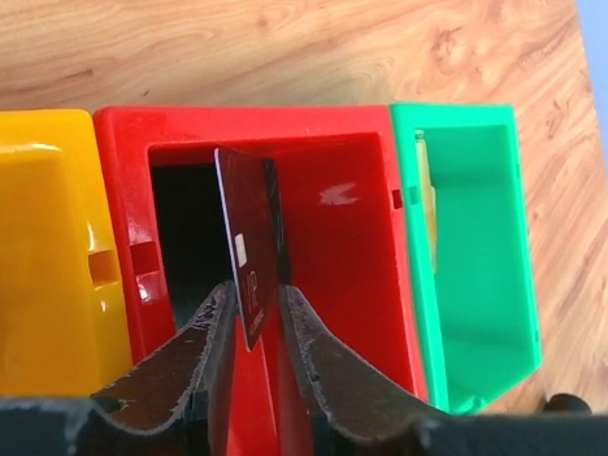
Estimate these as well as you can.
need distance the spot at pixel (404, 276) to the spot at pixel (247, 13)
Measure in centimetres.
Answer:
14.8
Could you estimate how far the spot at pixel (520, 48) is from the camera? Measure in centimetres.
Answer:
53.6
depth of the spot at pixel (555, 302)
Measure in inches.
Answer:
22.6
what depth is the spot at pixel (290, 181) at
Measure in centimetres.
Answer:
23.1
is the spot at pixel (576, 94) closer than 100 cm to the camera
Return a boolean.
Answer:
True
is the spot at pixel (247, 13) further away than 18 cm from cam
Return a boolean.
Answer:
True
